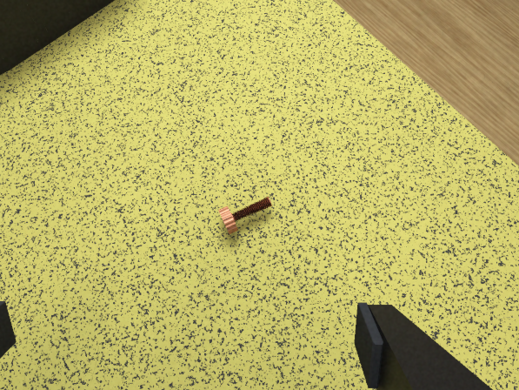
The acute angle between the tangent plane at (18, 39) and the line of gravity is 0°.
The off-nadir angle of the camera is 21°.
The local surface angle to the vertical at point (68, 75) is 90°.
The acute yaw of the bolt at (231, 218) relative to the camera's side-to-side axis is 25°.
